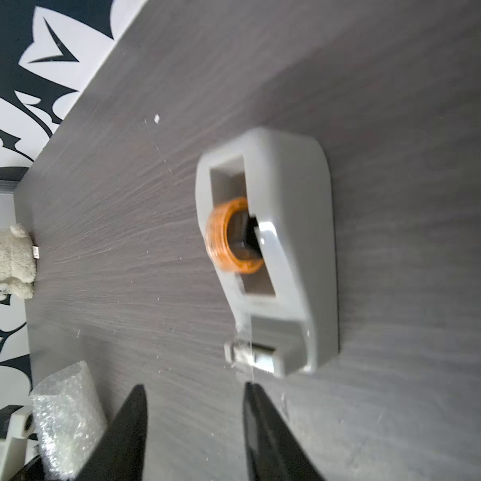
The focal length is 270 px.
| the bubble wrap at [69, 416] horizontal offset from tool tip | 16.8 centimeters to the left |
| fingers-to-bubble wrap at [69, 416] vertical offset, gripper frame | 24.5 centimeters down |
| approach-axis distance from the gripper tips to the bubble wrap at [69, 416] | 14.8 centimeters |
